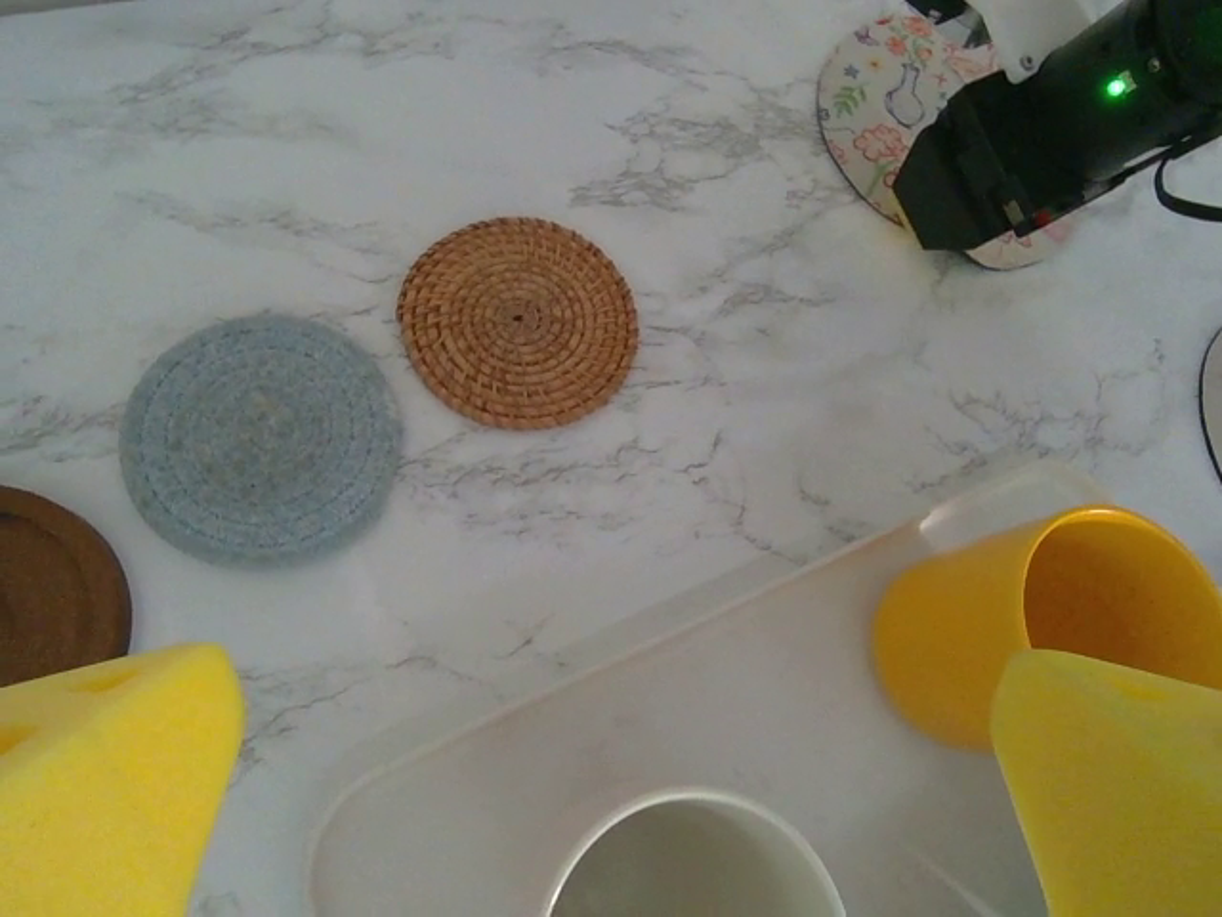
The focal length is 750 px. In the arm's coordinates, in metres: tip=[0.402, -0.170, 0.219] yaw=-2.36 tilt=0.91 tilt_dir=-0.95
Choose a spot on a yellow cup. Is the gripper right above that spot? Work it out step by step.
Yellow cup: at (955, 640)
Going straight down, the gripper lands at: (505, 726)
Gap right in the image ≈ 0.150 m
Gap up in the image ≈ 0.029 m
Image right, in the arm's axes = (cos(yaw), sin(yaw)) = (cos(-2.36), sin(-2.36)) = (-0.710, -0.704)
Image up, in the arm's axes = (-sin(yaw), cos(yaw)) = (0.704, -0.710)
Move = gap right · image right + gap up · image up = 0.150 · (-0.710, -0.704) + 0.029 · (0.704, -0.710) = (-0.086, -0.126) m
Target = tip + move = (0.402, -0.170) + (-0.086, -0.126) = (0.316, -0.296) m
Distance to move = √((-0.086)² + (-0.126)²) = 0.153 m
Lined up (within 0.02 m)? 0.153 ≥ 0.02, so no
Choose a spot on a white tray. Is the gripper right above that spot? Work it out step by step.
White tray: at (764, 709)
Going straight down, the gripper lands at: (505, 726)
Gap right in the image ≈ 0.104 m
Gap up in the image ≈ 0.008 m
Image right, in the arm's axes = (cos(yaw), sin(yaw)) = (cos(-2.36), sin(-2.36)) = (-0.710, -0.704)
Image up, in the arm's axes = (-sin(yaw), cos(yaw)) = (0.704, -0.710)
Move = gap right · image right + gap up · image up = 0.104 · (-0.710, -0.704) + 0.008 · (0.704, -0.710) = (-0.068, -0.079) m
Target = tip + move = (0.402, -0.170) + (-0.068, -0.079) = (0.334, -0.249) m
Distance to move = √((-0.068)² + (-0.079)²) = 0.104 m
Lined up (within 0.02 m)? 0.104 ≥ 0.02, so no
